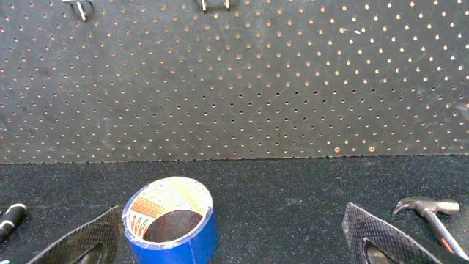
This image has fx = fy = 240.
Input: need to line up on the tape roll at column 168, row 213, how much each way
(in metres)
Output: left 0.081, then down 0.150
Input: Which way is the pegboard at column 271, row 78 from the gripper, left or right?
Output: right
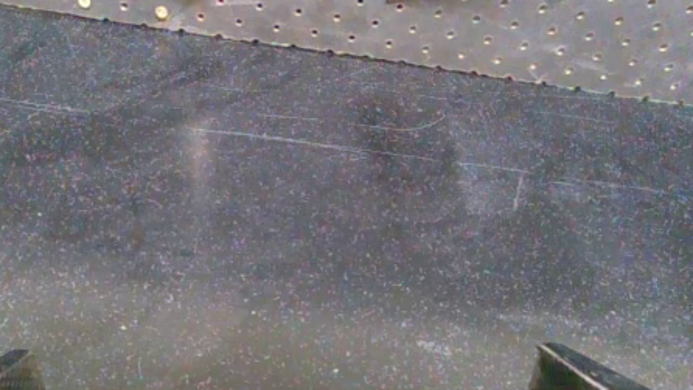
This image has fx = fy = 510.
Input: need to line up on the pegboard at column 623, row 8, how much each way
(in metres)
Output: right 0.206, then up 0.038
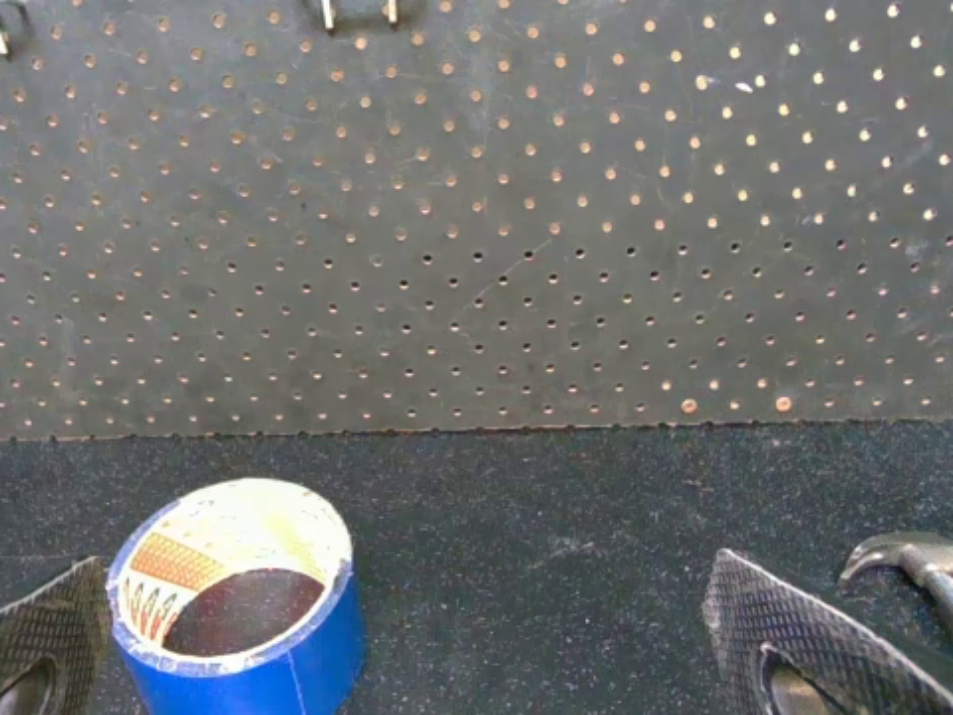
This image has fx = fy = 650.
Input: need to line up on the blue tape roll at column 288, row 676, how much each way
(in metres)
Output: left 0.041, then down 0.119
